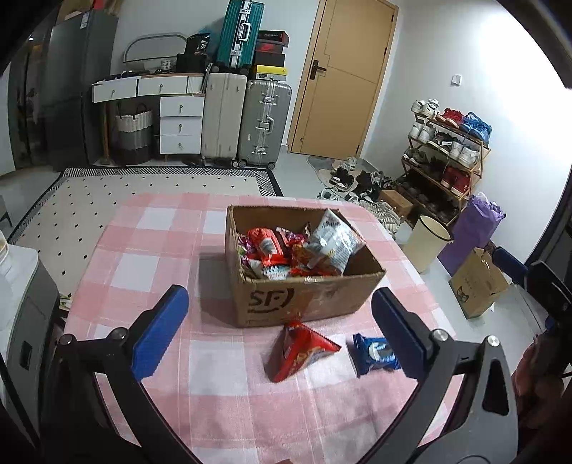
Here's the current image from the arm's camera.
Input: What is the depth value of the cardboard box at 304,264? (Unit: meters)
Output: 0.322 meters
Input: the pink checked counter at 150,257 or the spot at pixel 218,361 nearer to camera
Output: The spot at pixel 218,361
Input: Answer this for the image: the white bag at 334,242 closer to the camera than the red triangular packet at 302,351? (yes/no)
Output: No
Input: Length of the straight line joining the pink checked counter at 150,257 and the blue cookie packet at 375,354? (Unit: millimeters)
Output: 427 millimeters
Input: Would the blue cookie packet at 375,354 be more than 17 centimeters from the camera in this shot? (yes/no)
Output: Yes
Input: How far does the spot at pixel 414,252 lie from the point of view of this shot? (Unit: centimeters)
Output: 122.3 centimeters
